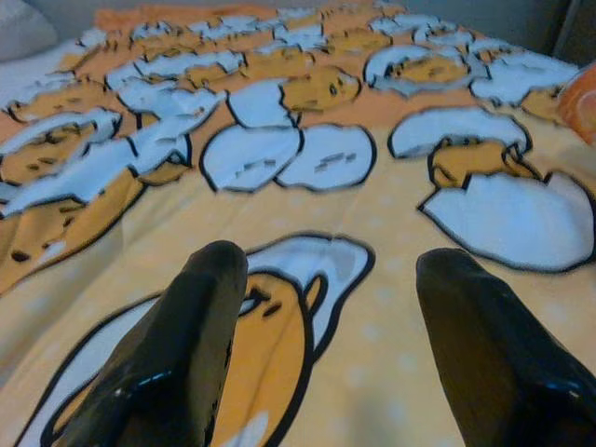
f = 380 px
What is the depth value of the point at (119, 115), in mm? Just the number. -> 499
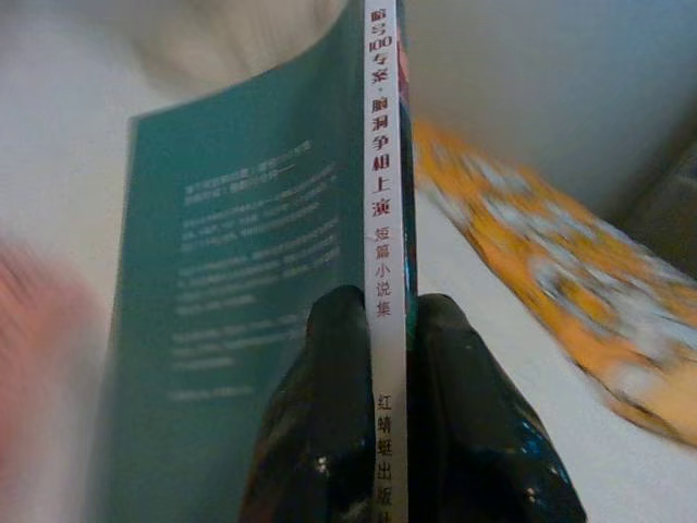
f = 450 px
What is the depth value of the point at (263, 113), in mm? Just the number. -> 170
